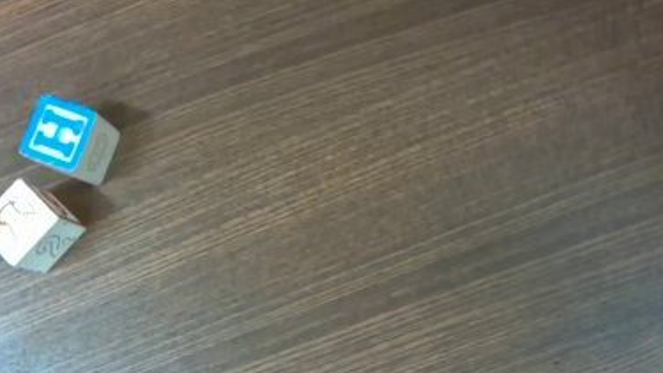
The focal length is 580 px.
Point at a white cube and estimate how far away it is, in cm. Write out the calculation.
Pixel: (25, 225)
Opposite edges: (0, 197), (60, 257)
Size in pixels = √((60 - 0)² + (257 - 197)²) = 85 px
Physical size ≈ 3.9 cm
Depth = focal length × physical size / size in pixels = 580 × 3.9 / 85 = 26.6 cm
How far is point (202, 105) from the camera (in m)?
0.29
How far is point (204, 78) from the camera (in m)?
0.30
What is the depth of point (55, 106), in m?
0.27
